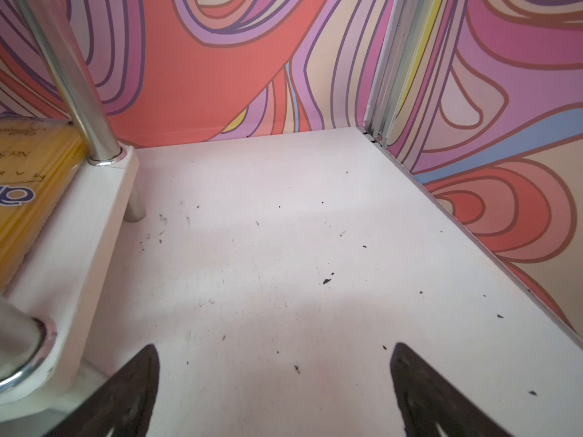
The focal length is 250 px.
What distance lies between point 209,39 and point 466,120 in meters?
0.346

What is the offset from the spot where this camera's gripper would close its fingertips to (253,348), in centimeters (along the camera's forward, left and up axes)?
(7.6, 1.8, -3.5)

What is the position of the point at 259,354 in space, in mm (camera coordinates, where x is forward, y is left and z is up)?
(168, 23, -88)

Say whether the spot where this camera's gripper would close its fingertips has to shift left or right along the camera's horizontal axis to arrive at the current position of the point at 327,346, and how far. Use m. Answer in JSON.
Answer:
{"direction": "right", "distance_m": 0.034}

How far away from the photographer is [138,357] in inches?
3.12

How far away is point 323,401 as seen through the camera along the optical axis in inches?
6.02

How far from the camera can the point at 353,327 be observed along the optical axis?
188 millimetres

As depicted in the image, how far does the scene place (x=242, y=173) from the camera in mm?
316

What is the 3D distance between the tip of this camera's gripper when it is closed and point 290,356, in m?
0.085

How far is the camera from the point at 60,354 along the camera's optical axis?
9.6cm

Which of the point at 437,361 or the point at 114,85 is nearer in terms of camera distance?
the point at 437,361

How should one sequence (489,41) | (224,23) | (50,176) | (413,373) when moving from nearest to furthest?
(413,373) < (50,176) < (489,41) < (224,23)

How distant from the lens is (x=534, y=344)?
194mm

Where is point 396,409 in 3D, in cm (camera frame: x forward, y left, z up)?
(15.5, -6.3, -10.8)

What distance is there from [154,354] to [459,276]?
9.60 inches

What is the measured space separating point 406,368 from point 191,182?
279mm

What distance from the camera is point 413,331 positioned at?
0.191m

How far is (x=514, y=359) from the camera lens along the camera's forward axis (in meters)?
0.184

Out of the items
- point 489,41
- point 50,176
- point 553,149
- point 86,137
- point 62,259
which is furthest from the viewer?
point 489,41

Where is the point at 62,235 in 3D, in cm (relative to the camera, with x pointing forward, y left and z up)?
(14.4, 14.6, -1.0)

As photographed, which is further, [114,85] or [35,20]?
[114,85]

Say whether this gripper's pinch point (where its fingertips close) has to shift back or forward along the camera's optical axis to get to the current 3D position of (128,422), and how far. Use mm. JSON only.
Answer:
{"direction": "back", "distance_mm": 21}

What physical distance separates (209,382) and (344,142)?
33.8 centimetres

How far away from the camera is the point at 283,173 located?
32.0cm

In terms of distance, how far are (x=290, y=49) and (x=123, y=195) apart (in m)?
0.307

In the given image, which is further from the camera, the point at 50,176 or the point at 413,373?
the point at 50,176

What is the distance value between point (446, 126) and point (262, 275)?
0.315 meters
